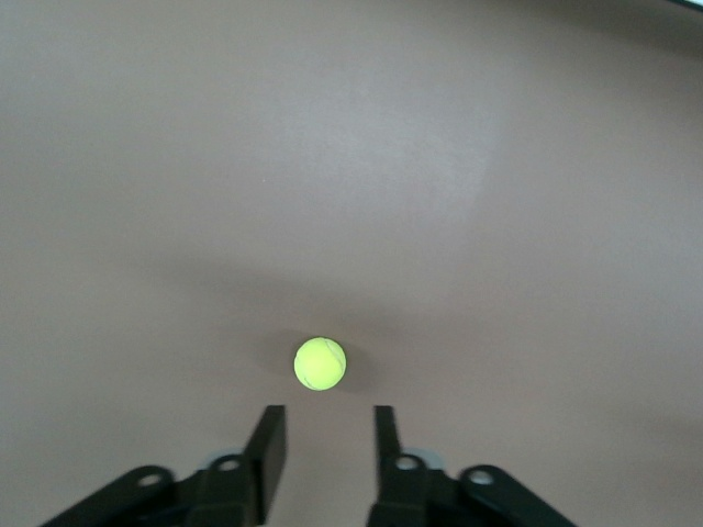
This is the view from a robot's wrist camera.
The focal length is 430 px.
The spot at pixel column 29, row 27 closer than 100 centimetres to the lens? Answer: Yes
Guess how far the spot at pixel column 29, row 138 is from the lens. [centimetres] Answer: 49.9 centimetres
Compute the depth of the spot at pixel column 221, row 359 in camera coordinates. [centimetres] Answer: 55.6 centimetres
I want the one farther from the camera, the spot at pixel column 367, row 37 or the spot at pixel column 603, row 418. Answer: The spot at pixel column 603, row 418
